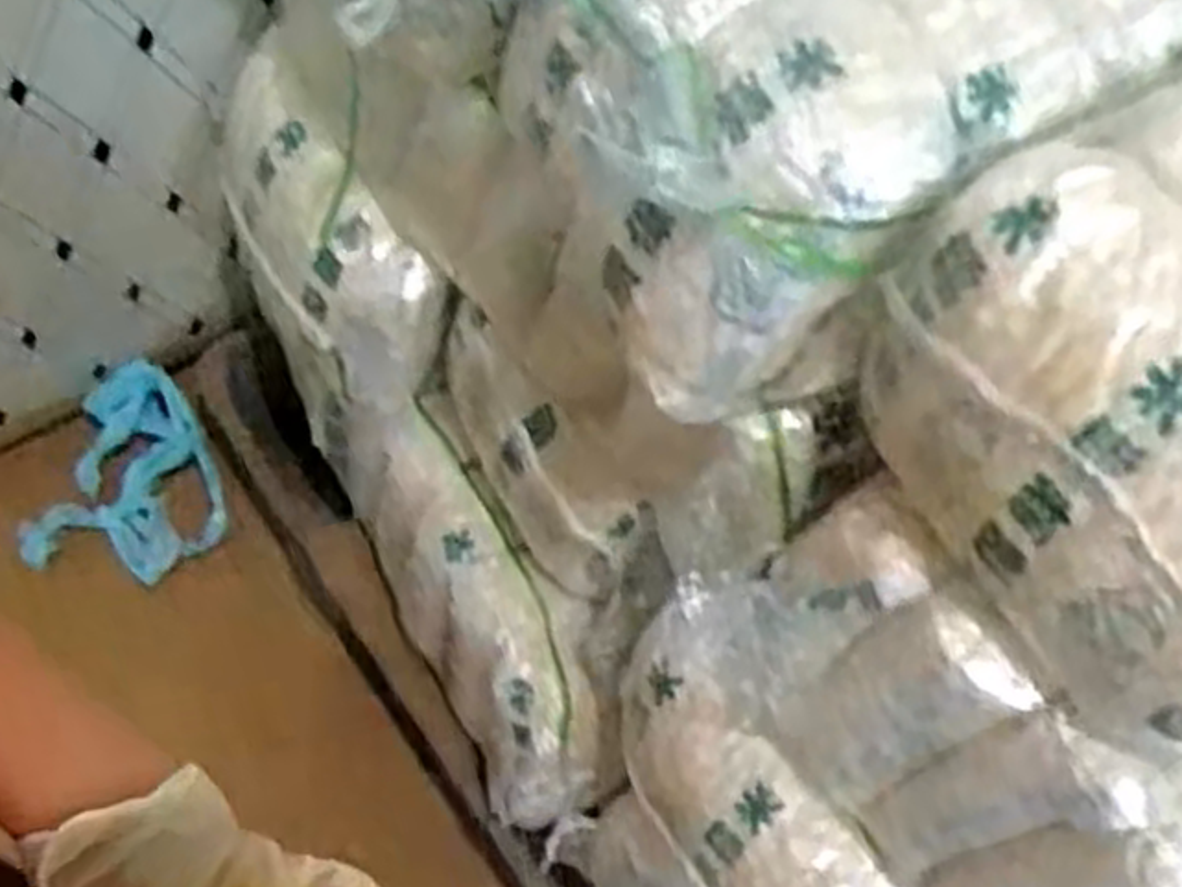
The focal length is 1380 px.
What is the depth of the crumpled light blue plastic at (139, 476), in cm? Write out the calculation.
Edge pixels: (142, 359), (142, 585)
True size ≈ 24.4 cm
Apparent size = 585 - 359 = 226 px
Distance from the camera = focal length · true size / apparent size = 1380 · 24.4 / 226 = 149.0 cm
